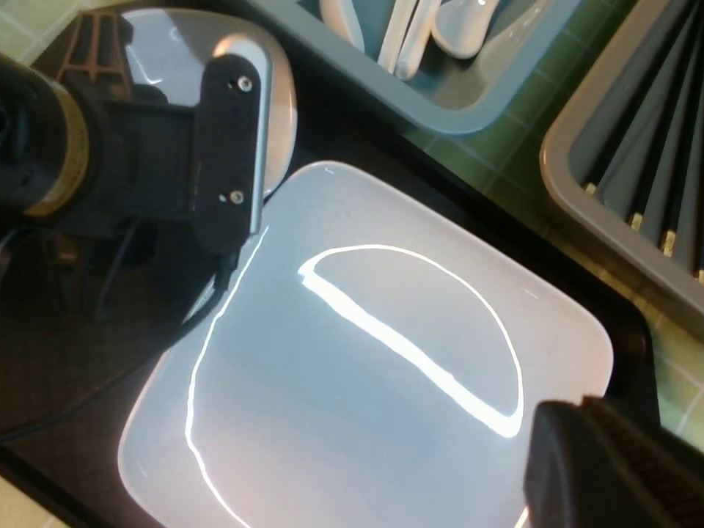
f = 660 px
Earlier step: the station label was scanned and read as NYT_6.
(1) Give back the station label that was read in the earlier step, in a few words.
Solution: Station label NYT_6
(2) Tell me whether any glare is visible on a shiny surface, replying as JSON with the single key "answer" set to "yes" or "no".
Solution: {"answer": "yes"}
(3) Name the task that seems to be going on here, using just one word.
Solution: Table-setting
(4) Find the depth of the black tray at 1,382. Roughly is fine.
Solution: 38 cm.
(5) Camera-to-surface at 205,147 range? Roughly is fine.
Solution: 27 cm.
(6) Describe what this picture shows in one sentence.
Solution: A large white plate with rounded corners sits on a black tray, with another white dish partly hidden behind the gripper hardware and bins of white spoons and black sticks with gold tips on a green tiled surface nearby.
